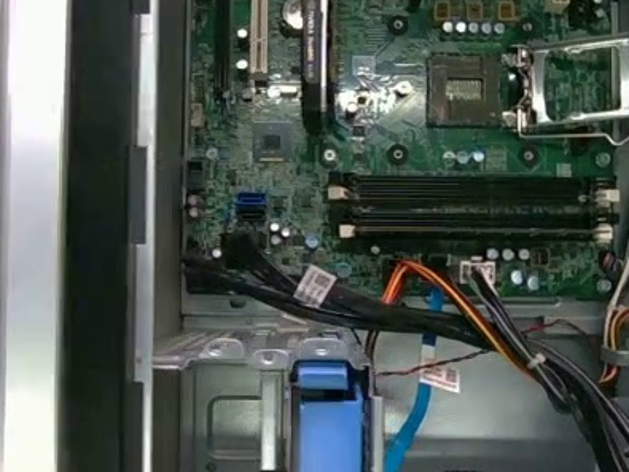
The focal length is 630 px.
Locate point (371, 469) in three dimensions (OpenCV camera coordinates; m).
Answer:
(0.020, 0.081, 0.215)

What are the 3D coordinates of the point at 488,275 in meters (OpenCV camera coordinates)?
(0.090, 0.020, 0.325)

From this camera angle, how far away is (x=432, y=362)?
308 millimetres

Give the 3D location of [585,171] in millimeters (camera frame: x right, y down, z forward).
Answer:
(155, -37, 358)

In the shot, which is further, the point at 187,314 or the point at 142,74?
the point at 187,314

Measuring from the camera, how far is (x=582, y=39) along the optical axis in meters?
0.35

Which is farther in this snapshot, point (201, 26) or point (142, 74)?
point (201, 26)

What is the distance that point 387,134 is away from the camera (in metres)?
0.36

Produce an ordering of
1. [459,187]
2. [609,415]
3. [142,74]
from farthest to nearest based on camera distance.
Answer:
[459,187]
[609,415]
[142,74]

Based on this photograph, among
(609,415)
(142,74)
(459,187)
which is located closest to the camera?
(142,74)

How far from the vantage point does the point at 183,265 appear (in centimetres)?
34.4

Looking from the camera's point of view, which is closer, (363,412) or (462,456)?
(363,412)

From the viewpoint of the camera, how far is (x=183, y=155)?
1.162ft

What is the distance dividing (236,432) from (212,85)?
198 millimetres

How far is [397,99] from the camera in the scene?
36.2 centimetres

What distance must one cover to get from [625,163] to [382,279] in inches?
6.32

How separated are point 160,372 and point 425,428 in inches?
8.06

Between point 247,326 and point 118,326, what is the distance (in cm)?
16.7

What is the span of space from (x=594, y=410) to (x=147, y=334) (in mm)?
198

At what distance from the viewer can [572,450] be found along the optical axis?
14.40 inches

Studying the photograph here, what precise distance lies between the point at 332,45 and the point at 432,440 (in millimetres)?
229

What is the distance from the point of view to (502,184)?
1.157 feet

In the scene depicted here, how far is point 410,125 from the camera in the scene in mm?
361
